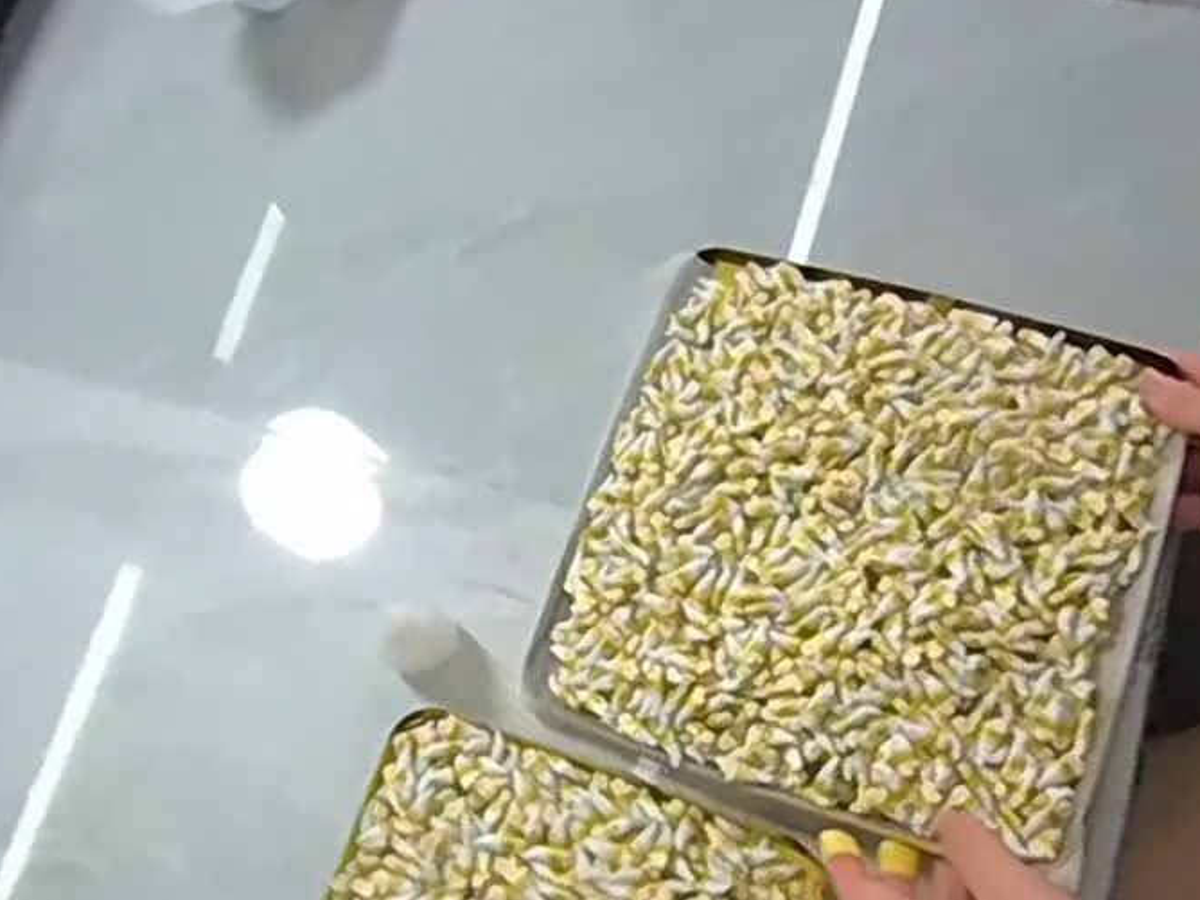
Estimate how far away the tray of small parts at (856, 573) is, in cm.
52.3
